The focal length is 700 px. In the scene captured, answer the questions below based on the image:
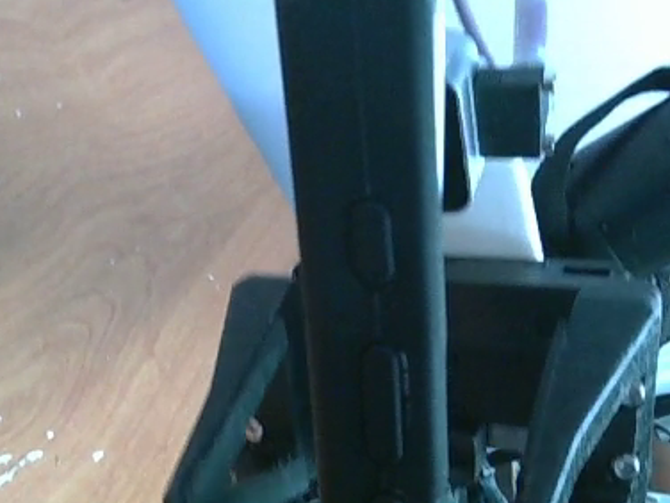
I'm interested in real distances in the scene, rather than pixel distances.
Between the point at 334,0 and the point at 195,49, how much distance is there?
694 millimetres

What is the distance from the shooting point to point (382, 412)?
0.062 m

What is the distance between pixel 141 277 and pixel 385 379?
43.3 centimetres

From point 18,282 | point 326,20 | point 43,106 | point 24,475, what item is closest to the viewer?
point 326,20

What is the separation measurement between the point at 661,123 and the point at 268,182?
1.740 feet

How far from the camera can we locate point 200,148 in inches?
24.83

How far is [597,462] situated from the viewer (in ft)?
0.566

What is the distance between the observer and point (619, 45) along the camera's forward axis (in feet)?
2.231

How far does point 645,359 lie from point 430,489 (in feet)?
0.385

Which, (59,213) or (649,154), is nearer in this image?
(649,154)

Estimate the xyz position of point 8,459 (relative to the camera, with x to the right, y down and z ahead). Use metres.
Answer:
(-0.151, 0.096, 0.323)

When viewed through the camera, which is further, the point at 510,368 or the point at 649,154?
the point at 649,154

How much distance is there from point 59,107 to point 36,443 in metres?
0.231

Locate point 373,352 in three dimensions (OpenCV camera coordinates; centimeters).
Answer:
(0.3, 0.9, 6.1)

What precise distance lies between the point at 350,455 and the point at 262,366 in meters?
0.121

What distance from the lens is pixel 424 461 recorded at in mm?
63

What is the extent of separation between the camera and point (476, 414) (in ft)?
0.665

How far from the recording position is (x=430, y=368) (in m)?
0.061

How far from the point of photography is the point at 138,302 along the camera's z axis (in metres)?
0.460

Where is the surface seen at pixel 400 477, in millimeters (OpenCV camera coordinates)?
(6, 21, 64)

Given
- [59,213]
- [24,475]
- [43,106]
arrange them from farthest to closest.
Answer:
[43,106] > [59,213] > [24,475]

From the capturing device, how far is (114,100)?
1.762ft

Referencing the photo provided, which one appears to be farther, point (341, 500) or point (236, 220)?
point (236, 220)
